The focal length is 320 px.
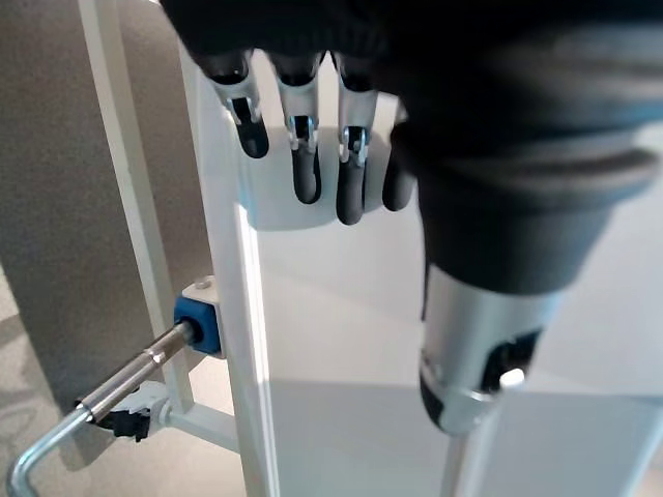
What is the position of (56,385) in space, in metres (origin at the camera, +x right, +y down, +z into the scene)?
(-0.404, 0.174, 0.462)

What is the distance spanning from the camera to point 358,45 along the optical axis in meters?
0.060

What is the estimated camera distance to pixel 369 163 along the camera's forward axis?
15.3 cm

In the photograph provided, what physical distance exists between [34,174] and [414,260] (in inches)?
20.10

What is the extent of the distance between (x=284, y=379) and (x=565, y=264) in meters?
0.183

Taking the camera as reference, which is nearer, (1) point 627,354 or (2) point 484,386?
(2) point 484,386

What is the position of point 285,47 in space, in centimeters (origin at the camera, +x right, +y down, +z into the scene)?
(-1.0, -4.4, 6.6)

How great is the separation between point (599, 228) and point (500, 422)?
0.414 ft

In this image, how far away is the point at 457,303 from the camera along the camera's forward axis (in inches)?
2.91

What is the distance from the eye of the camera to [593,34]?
0.138ft

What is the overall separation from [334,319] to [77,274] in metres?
0.472

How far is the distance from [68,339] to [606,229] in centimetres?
61.5

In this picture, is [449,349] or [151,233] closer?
[449,349]

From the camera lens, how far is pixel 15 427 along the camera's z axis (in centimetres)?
42.7

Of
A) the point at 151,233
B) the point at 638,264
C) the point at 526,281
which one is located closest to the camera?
the point at 526,281

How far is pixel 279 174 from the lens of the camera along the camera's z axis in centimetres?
17.1

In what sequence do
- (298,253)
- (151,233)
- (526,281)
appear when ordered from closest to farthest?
(526,281), (298,253), (151,233)

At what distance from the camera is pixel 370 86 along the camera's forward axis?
118 mm

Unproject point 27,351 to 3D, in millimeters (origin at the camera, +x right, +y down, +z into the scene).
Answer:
(-413, 116, 427)

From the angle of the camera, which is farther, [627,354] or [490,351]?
[627,354]

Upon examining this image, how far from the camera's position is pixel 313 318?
189mm

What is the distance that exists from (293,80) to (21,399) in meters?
0.566

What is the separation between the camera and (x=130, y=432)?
18.58 inches
